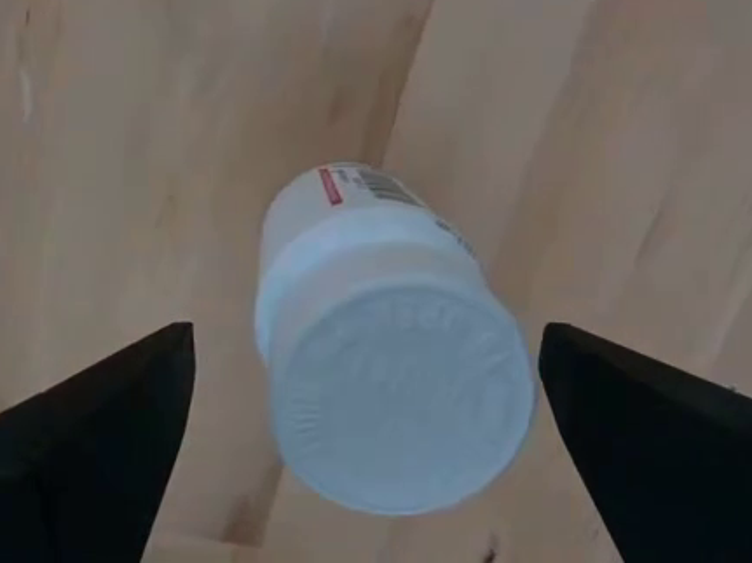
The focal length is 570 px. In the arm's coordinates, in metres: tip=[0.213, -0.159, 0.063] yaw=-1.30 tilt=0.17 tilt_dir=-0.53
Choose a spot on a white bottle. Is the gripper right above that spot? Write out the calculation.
White bottle: pixel (393, 363)
Going straight down, the gripper lands at: (375, 352)
Gap right in the picture ~ -0.002 m
Gap up in the picture ~ 0.008 m
Picture right, in the arm's axes = (cos(yaw), sin(yaw)) = (cos(-1.30), sin(-1.30)) = (0.267, -0.964)
Picture up, in the arm's axes = (-sin(yaw), cos(yaw)) = (0.964, 0.267)
Move = gap right * picture right + gap up * picture up = -0.002 * (0.267, -0.964) + 0.008 * (0.964, 0.267) = (0.007, 0.004) m
Goal = tip + move = (0.213, -0.159) + (0.007, 0.004) = (0.220, -0.155) m
Length of the move = sqrt(0.007**2 + 0.004**2) = 0.008 m
Lined up (within 0.02 m)? 0.008 < 0.02, so yes
